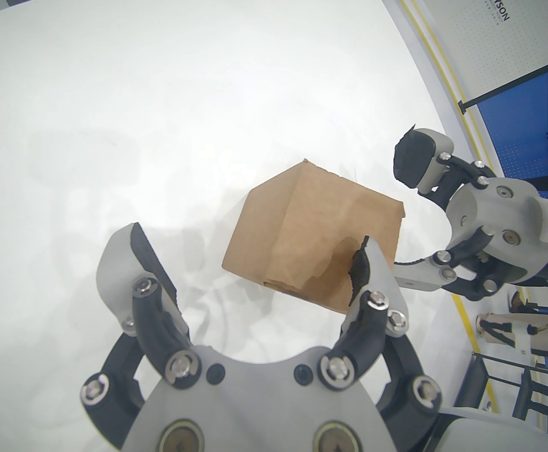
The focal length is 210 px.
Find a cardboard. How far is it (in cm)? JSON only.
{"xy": [301, 226], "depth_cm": 11.3}
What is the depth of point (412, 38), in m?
1.771
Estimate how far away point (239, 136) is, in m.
0.198
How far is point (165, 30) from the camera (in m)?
0.172
